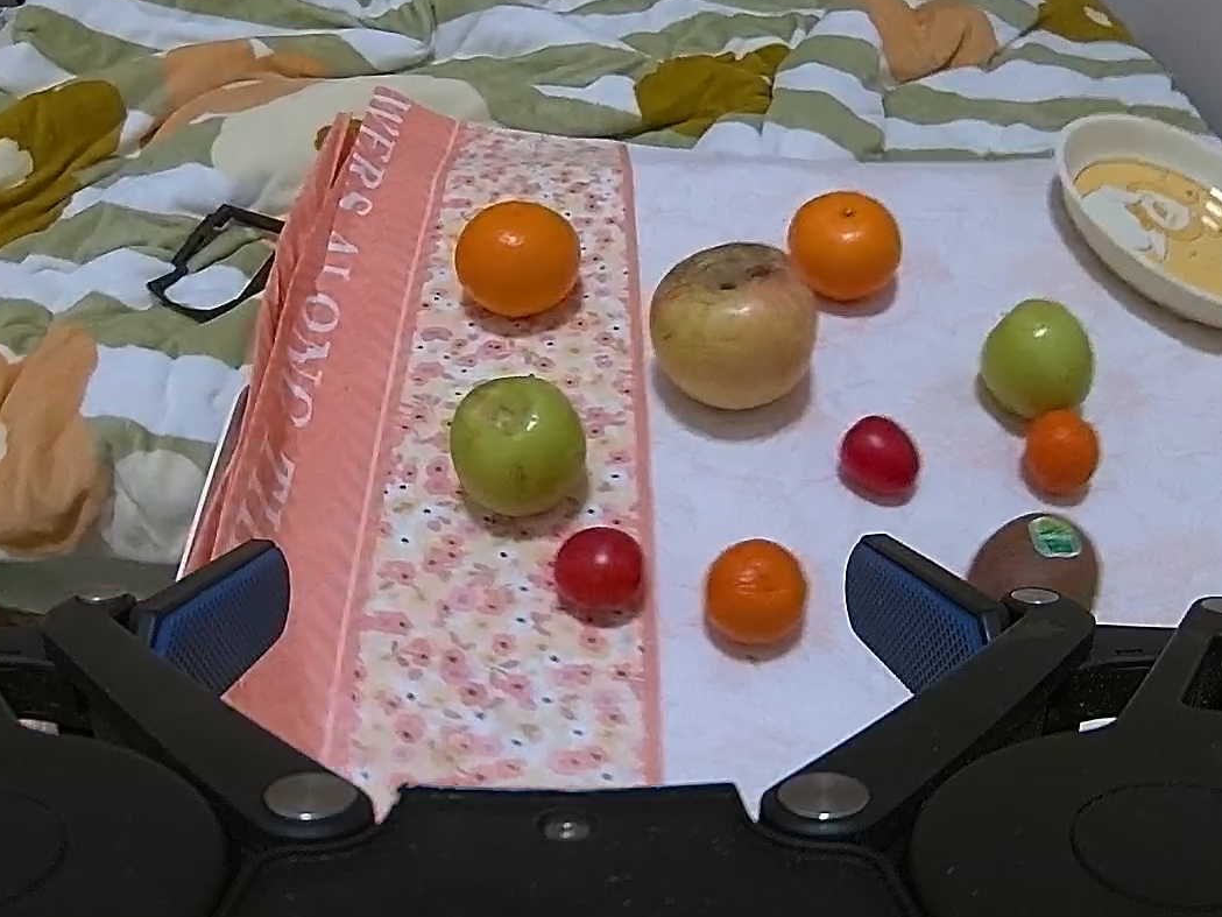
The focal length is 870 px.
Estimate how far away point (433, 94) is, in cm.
86.0
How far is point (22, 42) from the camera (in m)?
0.927
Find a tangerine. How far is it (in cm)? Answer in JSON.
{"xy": [755, 592], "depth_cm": 28.6}
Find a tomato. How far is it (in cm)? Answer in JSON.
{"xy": [600, 569], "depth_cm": 30.4}
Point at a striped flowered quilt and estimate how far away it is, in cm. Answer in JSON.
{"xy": [103, 120], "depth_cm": 88.5}
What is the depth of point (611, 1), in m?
1.085
